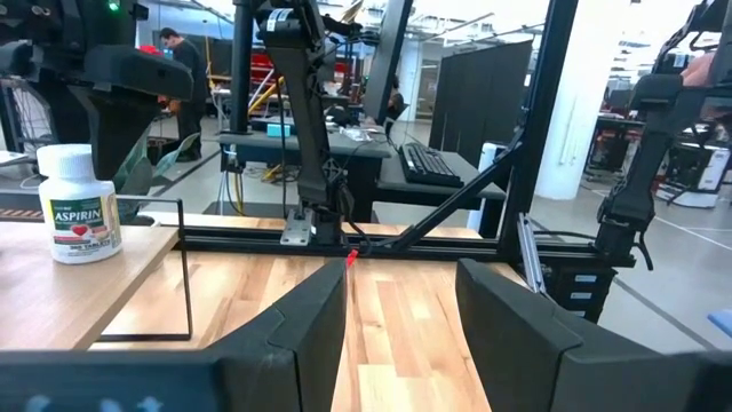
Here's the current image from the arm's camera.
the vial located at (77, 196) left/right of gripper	Left
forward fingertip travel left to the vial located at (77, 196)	17.9 centimetres
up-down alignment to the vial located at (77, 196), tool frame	Down 3.4 centimetres
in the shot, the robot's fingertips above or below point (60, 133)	Below
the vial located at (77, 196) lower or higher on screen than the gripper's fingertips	Higher
